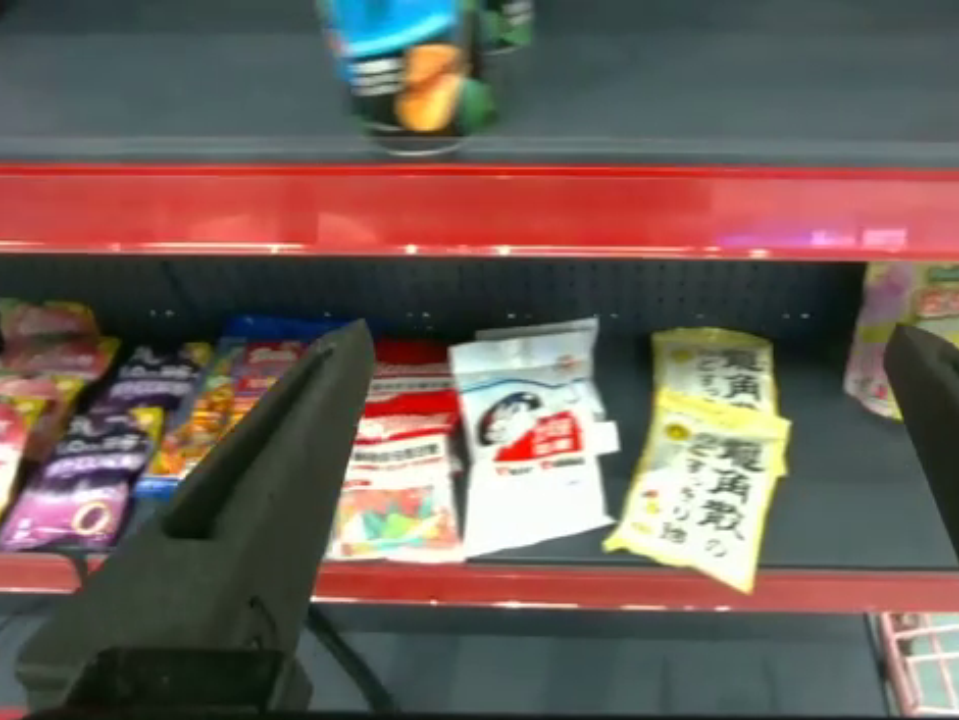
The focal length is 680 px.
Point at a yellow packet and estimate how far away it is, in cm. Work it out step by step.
Pixel: (711, 480)
Opposite edges: (639, 468), (766, 506)
Size in pixels = √((766 − 639)² + (506 − 468)²) = 133 px
Physical size ≈ 12.1 cm
Depth = focal length × physical size / size in pixels = 680 × 12.1 / 133 = 61.9 cm
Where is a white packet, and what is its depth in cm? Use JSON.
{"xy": [537, 439], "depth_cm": 64.8}
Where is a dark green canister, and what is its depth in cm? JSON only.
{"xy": [415, 62], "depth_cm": 27.0}
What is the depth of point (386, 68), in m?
0.27
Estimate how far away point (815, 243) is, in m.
0.30
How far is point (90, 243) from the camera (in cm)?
31.5
